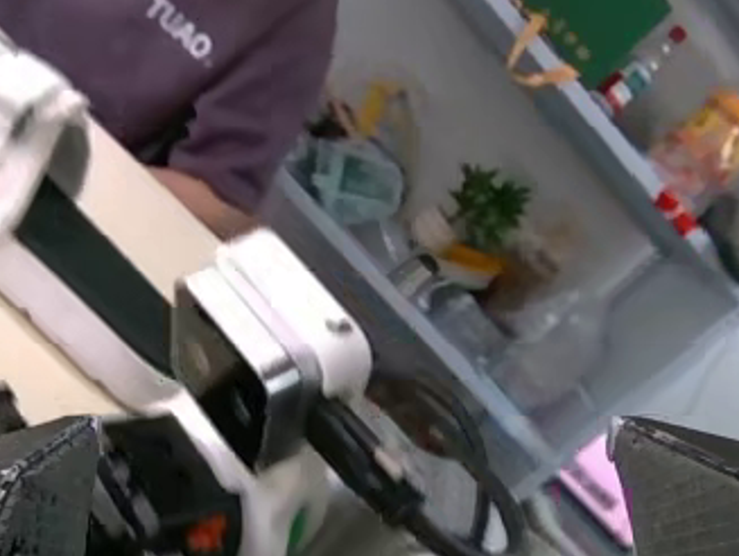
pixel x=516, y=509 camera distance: 271mm.
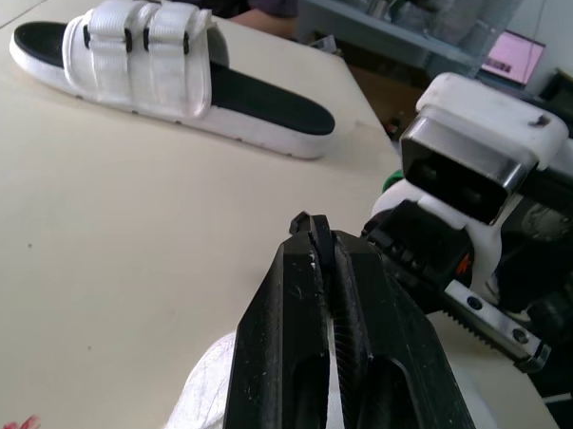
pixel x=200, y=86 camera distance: 285mm.
